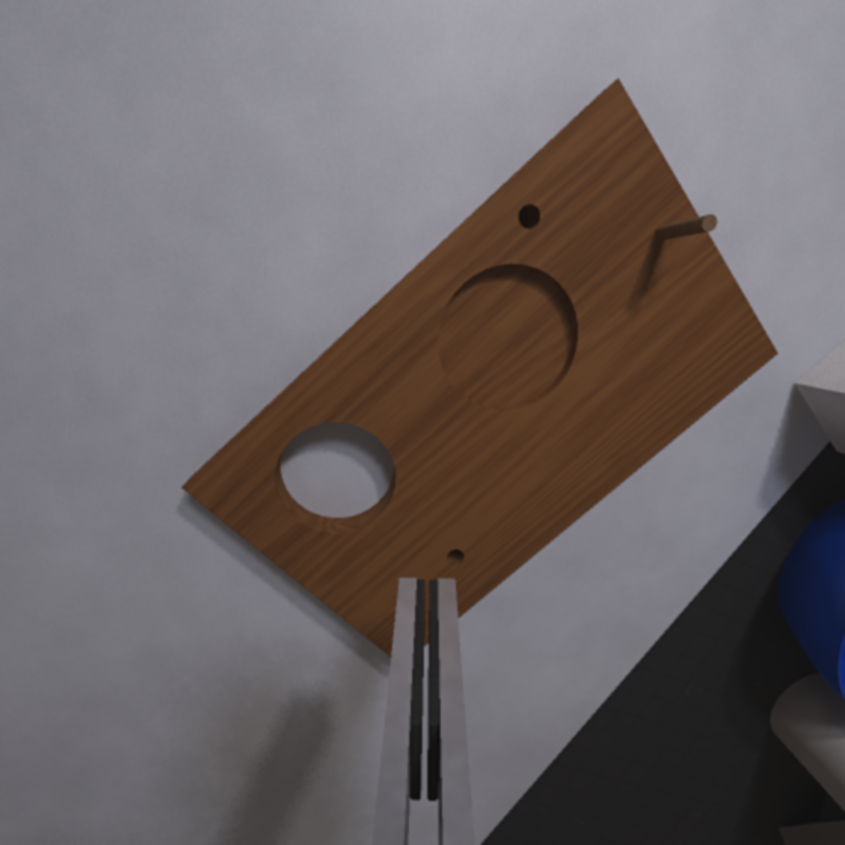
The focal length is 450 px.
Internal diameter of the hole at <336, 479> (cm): 4.1
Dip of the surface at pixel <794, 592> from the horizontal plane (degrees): 69
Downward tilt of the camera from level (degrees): 73
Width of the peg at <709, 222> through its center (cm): 0.5
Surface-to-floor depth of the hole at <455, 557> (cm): 0.8
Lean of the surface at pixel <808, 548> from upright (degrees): 22
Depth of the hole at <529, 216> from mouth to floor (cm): 1.0
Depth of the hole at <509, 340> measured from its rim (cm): 0.5
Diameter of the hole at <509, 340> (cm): 4.8
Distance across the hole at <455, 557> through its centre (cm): 0.7
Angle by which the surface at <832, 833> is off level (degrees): 90
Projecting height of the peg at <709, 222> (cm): 2.1
